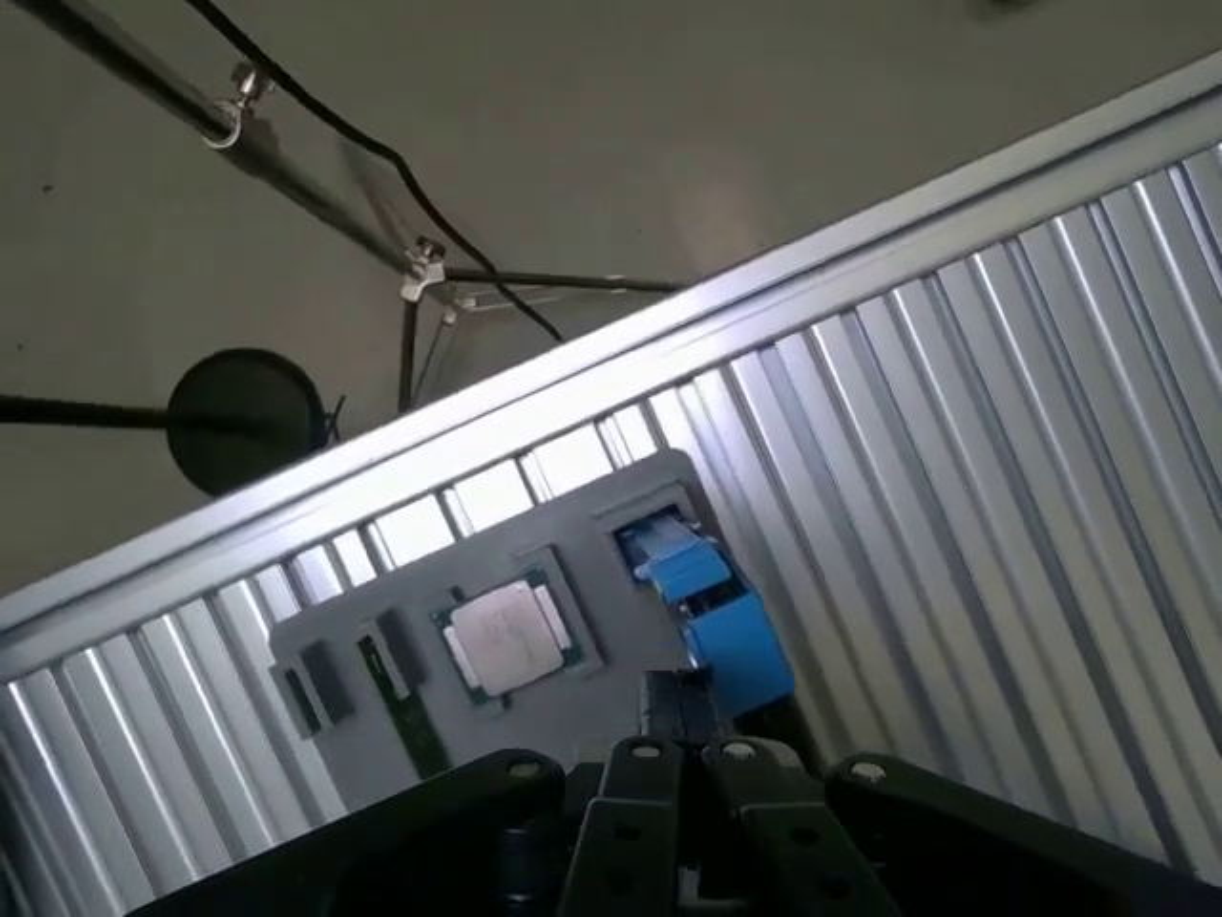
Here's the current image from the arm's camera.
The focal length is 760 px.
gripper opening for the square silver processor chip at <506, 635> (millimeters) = 48
